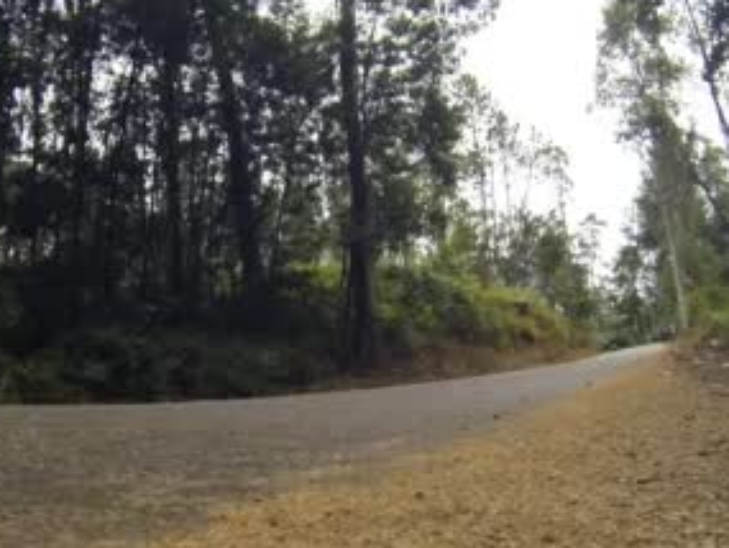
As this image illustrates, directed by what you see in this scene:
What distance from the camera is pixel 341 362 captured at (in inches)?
694

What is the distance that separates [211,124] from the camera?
60.0 feet

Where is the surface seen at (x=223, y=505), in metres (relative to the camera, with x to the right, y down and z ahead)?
(-0.57, 0.93, 3.62)

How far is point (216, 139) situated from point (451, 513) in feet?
52.2

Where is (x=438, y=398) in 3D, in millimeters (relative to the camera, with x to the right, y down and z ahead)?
(800, 1353, 9893)

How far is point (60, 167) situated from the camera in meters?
17.3

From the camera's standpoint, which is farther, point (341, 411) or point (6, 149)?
point (6, 149)

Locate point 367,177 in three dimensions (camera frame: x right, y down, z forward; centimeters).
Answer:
(4, -204, 1901)

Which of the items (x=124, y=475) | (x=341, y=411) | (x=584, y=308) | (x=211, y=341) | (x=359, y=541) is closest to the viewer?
(x=359, y=541)

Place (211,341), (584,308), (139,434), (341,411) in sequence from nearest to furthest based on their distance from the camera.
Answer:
(139,434) < (341,411) < (211,341) < (584,308)

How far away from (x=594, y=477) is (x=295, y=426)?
10.3 ft

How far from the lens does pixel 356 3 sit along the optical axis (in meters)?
18.4

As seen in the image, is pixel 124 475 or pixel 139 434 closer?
pixel 124 475

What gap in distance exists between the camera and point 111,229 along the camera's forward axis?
1709cm

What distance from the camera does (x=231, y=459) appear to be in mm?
4894

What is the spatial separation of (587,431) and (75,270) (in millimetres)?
13211

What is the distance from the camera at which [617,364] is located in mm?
16088

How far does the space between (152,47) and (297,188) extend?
434 centimetres

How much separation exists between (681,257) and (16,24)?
36920mm

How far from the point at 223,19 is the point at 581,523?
611 inches

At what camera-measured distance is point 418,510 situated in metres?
3.42

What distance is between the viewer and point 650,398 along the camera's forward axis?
7.21m

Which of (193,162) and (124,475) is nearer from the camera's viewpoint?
(124,475)
